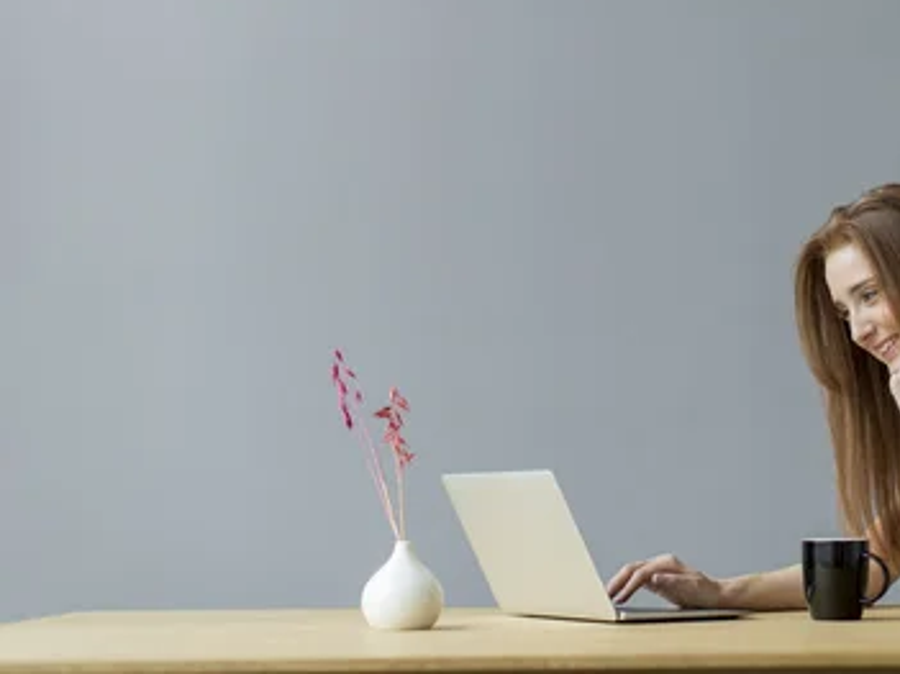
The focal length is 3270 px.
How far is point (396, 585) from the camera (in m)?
3.947
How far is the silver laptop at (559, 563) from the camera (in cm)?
406.0
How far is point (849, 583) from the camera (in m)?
4.029
